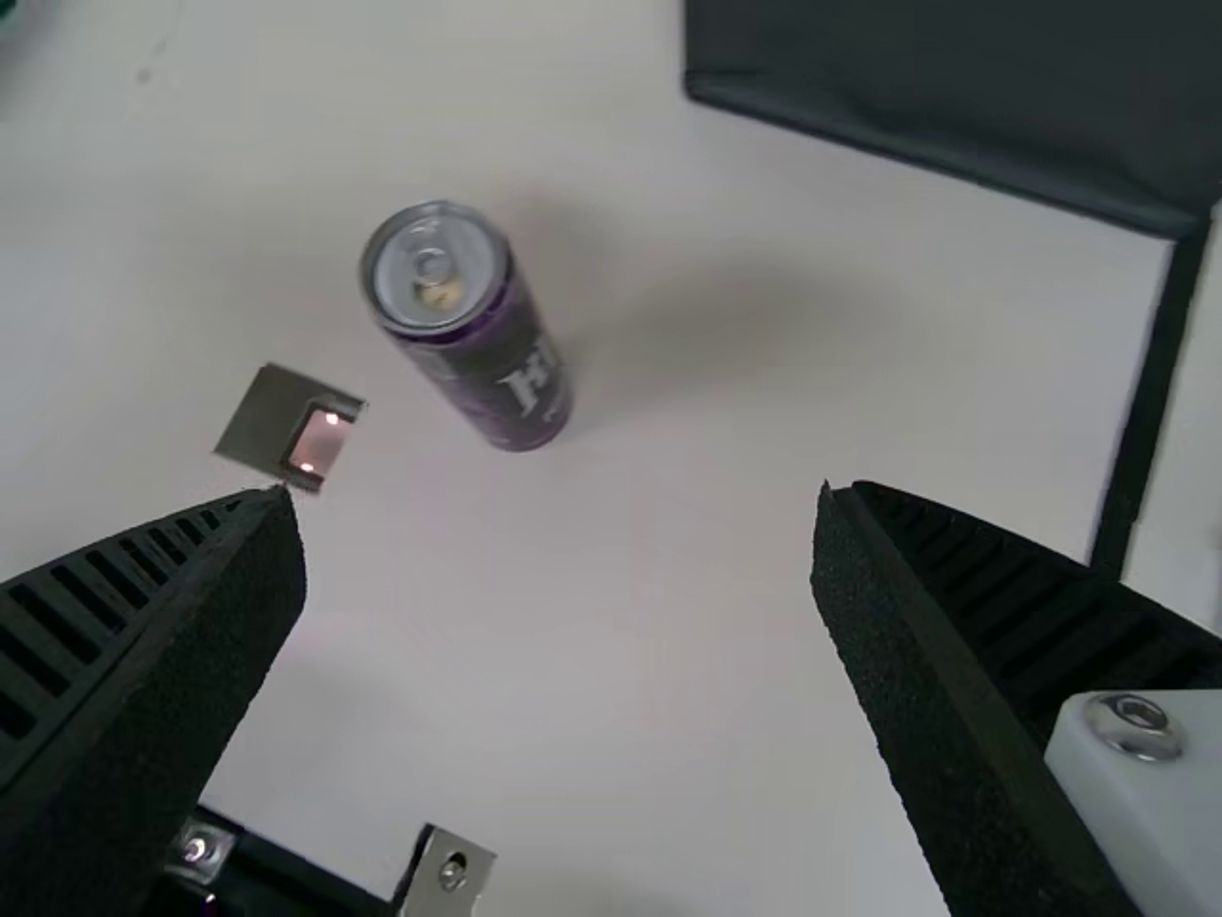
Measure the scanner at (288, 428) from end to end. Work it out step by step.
True size ≈ 6.0 cm
Endpoints: (266, 474), (314, 378)
Size in pixels = √((314 − 266)² + (474 − 378)²) = 107 px
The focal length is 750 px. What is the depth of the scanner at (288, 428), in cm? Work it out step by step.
Depth = focal length × true size / size in pixels = 750 × 6.0 / 107 = 42.1 cm
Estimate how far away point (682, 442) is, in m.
0.397
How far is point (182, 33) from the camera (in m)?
0.500
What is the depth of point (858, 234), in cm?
41.8
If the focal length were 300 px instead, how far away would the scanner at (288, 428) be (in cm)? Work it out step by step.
Depth = focal length × true size / size in pixels = 300 × 6.0 / 107 = 16.8 cm
